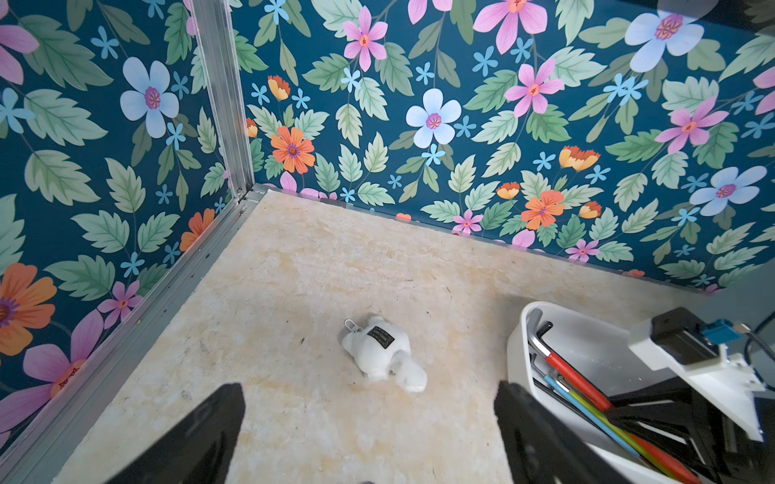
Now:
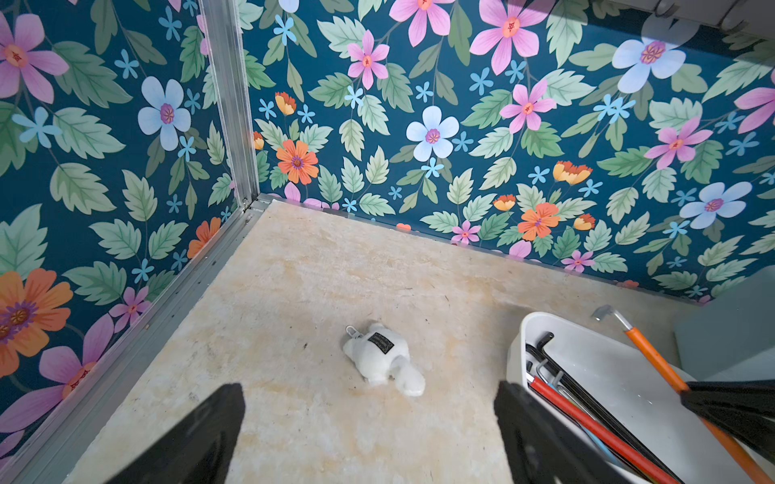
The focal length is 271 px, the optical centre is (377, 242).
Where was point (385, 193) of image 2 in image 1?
[384, 182]
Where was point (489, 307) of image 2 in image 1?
[492, 298]
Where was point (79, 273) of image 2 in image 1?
[63, 268]
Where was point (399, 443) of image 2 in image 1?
[401, 440]
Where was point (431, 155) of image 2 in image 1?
[432, 141]
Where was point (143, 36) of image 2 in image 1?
[123, 12]
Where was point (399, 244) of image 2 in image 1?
[398, 235]
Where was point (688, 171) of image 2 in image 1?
[700, 155]
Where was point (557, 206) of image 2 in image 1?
[563, 193]
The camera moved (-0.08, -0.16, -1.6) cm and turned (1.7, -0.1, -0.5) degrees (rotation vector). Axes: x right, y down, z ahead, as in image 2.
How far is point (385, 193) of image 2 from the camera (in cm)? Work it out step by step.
Match in image 1: (384, 182)
Lens distortion: small
Corrected for the turn = (384, 182) rotated by (-1.7, 0.1, 0.5) degrees = (385, 190)
Disparity in y = 190 − 193 = -3 px, too small to triangulate
Depth by eye ≈ 54.9 cm
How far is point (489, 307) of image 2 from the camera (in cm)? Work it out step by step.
Match in image 1: (492, 298)
Lens distortion: small
Corrected for the turn = (492, 298) rotated by (-1.7, 0.1, 0.5) degrees = (493, 307)
Disparity in x = 493 − 489 = 4 px, too small to triangulate
Depth by eye ≈ 45.6 cm
